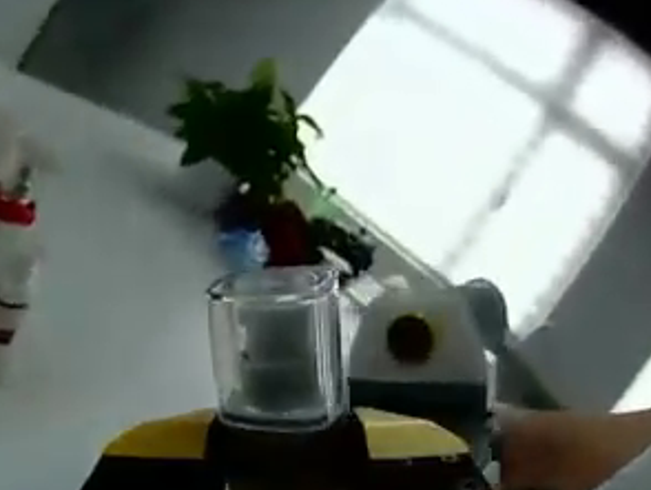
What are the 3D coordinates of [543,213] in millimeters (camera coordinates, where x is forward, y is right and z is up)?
(2170, 1098, 138)

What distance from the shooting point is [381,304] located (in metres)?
0.244

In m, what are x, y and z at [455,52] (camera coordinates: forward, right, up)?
(2.307, 0.719, 1.015)

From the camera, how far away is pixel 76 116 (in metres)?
1.037

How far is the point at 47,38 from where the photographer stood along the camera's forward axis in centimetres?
285.1

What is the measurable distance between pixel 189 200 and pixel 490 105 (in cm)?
178.1

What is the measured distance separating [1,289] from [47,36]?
359.0cm

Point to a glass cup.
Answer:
(275, 344)

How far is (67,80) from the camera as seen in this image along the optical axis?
2816mm

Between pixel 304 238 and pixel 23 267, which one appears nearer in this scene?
pixel 23 267

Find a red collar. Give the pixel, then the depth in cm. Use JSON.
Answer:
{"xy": [9, 207], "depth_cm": 26.6}

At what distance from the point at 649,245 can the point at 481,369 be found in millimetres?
2312

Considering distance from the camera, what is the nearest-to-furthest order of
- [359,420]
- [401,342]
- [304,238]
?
[359,420]
[401,342]
[304,238]

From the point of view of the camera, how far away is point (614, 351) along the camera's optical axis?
1.951 m

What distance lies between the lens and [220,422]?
0.105 metres

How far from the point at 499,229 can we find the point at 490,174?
0.916 ft

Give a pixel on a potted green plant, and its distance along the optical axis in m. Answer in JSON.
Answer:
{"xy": [249, 145], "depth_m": 1.031}

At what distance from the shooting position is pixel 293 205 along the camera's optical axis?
3.784ft

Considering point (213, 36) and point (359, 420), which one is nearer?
point (359, 420)

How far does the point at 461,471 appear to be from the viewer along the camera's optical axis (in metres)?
0.084
